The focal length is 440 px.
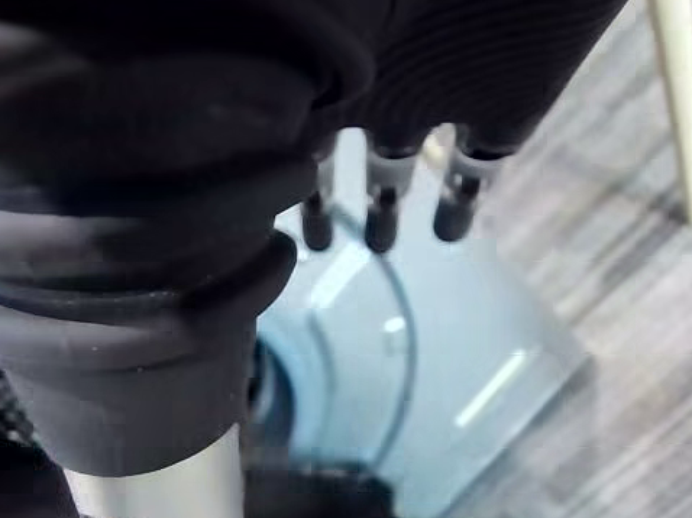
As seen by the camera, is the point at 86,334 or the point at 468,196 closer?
the point at 86,334

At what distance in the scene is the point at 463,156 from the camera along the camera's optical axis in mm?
128

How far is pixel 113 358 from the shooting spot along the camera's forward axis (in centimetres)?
6.4

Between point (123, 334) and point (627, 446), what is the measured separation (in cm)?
71.1

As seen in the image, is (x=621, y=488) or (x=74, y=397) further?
(x=621, y=488)

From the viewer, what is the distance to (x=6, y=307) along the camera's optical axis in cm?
6.3

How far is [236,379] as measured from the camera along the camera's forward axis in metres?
0.082

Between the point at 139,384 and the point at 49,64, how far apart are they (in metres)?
0.048

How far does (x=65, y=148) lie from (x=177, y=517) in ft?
0.271

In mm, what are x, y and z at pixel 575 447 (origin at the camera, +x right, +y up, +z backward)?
(325, -267, -622)

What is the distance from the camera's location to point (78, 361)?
6.3 centimetres

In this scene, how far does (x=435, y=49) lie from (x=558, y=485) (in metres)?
0.718

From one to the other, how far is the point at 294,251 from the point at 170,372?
28mm

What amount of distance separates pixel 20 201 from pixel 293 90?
1.48 inches

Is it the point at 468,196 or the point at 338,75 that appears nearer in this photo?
the point at 338,75

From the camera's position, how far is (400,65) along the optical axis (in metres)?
0.081

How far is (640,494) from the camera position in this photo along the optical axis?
1.891ft

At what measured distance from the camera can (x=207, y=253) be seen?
0.063 m

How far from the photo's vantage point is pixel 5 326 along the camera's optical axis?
2.47 inches

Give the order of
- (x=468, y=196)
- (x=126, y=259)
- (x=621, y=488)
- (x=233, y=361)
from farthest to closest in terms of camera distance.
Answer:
(x=621, y=488) → (x=468, y=196) → (x=233, y=361) → (x=126, y=259)

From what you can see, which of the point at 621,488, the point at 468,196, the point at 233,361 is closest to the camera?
the point at 233,361

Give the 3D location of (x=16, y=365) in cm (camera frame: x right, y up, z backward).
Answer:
(-4.9, -1.6, -6.6)

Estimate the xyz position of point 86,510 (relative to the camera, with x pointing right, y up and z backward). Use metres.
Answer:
(-0.056, -0.054, -0.094)
